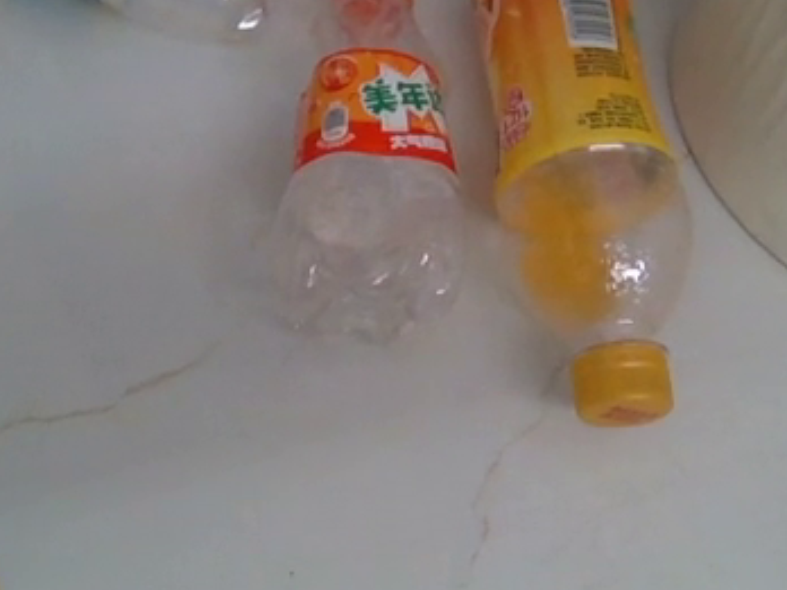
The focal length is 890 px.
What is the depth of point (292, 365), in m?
0.299
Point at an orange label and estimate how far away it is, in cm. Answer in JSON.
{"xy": [374, 100], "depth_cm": 28.6}
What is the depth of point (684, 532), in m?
0.290
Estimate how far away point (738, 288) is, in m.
0.340
